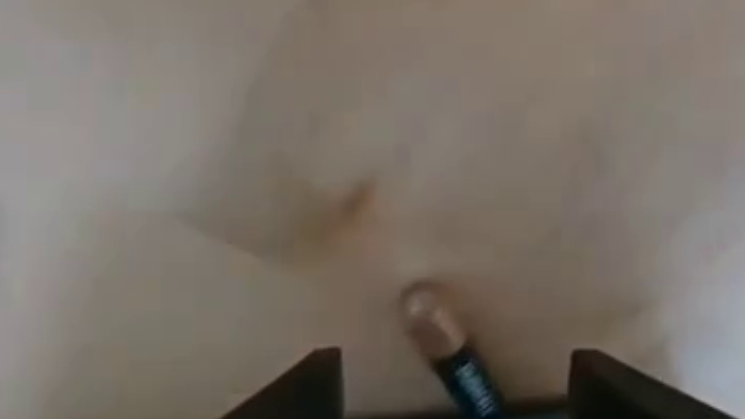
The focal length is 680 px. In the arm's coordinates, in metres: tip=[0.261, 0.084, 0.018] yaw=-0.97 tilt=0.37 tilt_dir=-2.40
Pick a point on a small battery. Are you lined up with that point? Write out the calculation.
Small battery: at (439, 334)
Going straight down, the gripper lands at: (447, 260)
Offset right in the picture ≈ -0.001 m
Offset up in the picture ≈ -0.021 m
Picture right, in the arm's axes = (cos(yaw), sin(yaw)) = (cos(-0.97), sin(-0.97)) = (0.565, -0.825)
Picture up, in the arm's axes = (-sin(yaw), cos(yaw)) = (0.825, 0.565)
Move = offset right × picture right + offset up × picture up = -0.001 × (0.565, -0.825) + (-0.021) × (0.825, 0.565) = (-0.018, -0.011) m
Goal = tip + move = (0.261, 0.084) + (-0.018, -0.011) = (0.243, 0.073) m
Distance to move = √((-0.018)² + (-0.011)²) = 0.021 m
Lined up (within 0.02 m)? 0.021 ≥ 0.02, so no
